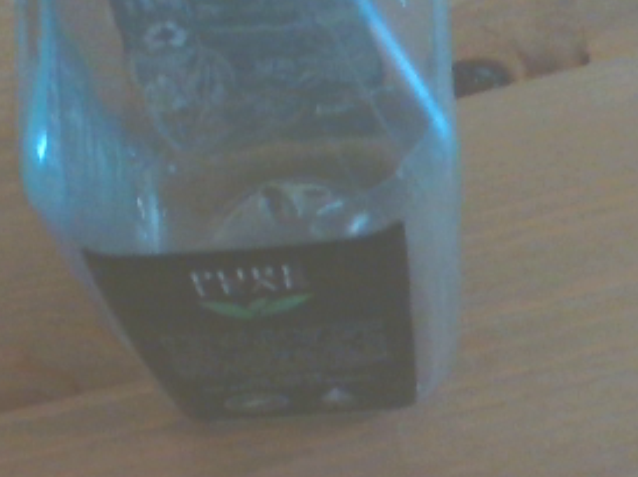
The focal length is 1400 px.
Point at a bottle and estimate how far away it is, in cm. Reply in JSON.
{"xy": [243, 178], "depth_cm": 20.0}
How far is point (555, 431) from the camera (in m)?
0.302
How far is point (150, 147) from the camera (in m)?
0.200
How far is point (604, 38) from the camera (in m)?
0.322
